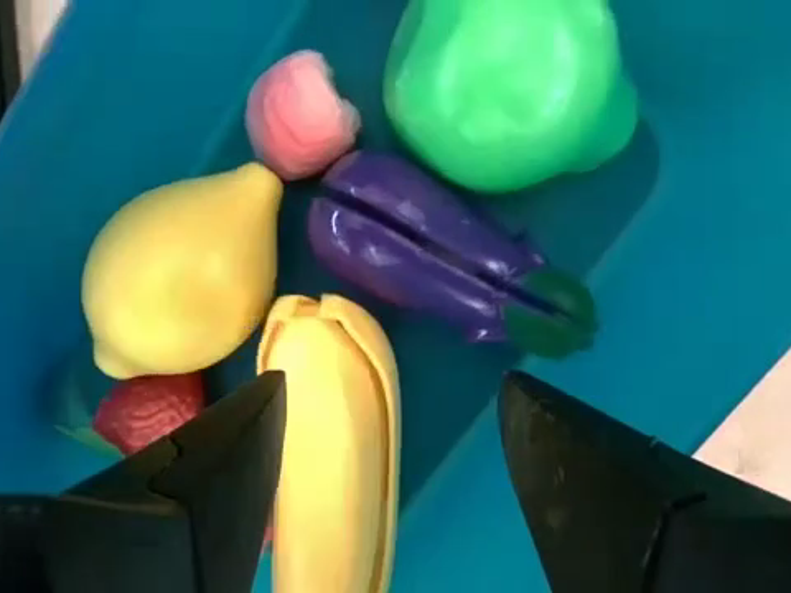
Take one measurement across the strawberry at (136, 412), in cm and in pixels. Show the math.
Real size ≈ 2.9 cm
Opposite edges: (99, 434), (200, 375)
Apparent size = √((200 - 99)² + (434 - 375)²) = 117 px
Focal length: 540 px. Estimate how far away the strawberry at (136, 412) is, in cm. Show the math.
Depth = focal length × real size / apparent size = 540 × 2.9 / 117 = 13.4 cm
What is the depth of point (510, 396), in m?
0.100
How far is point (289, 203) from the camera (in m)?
0.142
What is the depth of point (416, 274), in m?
0.119
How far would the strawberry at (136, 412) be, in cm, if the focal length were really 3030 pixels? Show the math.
Depth = focal length × real size / apparent size = 3030 × 2.9 / 117 = 75.1 cm
